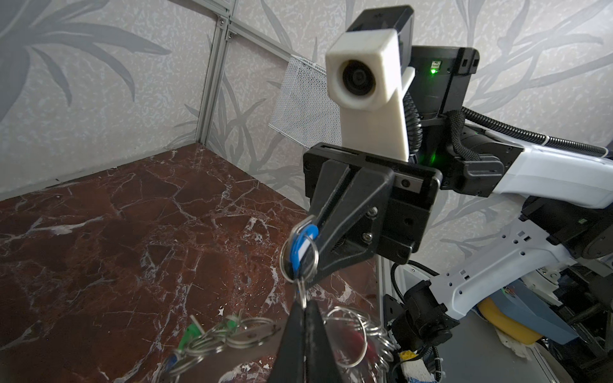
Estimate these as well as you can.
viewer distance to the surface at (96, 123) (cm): 46.8
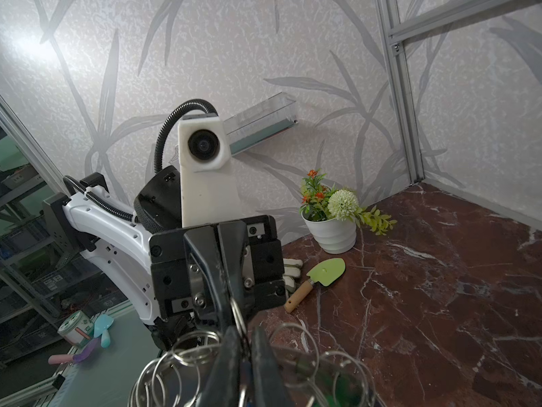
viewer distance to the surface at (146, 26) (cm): 55.7
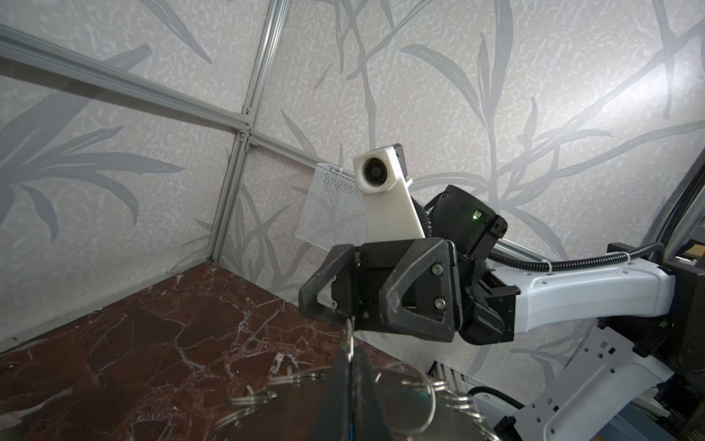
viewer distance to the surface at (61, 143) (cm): 35.8
